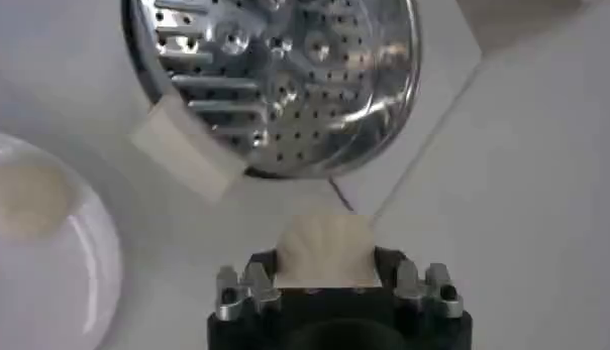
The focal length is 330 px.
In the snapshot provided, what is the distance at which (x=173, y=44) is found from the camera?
30.5 centimetres

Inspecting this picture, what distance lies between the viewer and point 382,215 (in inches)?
23.60

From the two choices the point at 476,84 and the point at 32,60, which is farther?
the point at 476,84

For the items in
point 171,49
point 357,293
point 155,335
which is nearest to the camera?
point 357,293

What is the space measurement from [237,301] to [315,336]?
0.121ft

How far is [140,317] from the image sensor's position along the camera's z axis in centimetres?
41.5

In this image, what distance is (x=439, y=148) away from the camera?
25.26 inches

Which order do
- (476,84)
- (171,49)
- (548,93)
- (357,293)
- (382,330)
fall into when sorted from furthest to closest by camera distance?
(476,84) → (548,93) → (171,49) → (357,293) → (382,330)

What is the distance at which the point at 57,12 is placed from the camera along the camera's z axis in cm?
38.6

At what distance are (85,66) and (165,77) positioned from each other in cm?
19.7

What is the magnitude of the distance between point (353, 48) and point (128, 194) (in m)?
0.335

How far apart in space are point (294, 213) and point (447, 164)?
0.303 metres

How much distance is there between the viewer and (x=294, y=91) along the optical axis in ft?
1.211

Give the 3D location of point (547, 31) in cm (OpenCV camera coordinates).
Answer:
(54.2, -31.9, 71.8)

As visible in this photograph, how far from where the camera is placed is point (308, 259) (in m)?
0.192

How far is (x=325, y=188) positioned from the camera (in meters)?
0.558

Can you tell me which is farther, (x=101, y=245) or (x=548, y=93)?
(x=548, y=93)

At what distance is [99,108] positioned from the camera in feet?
1.319

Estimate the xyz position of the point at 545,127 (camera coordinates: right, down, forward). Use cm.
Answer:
(41.3, -8.1, 55.1)

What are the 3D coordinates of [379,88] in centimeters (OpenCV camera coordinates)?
(8.7, -10.2, 38.7)

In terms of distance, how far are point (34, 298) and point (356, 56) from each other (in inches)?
18.12

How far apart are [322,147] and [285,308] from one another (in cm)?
27.3

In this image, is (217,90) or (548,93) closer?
(217,90)
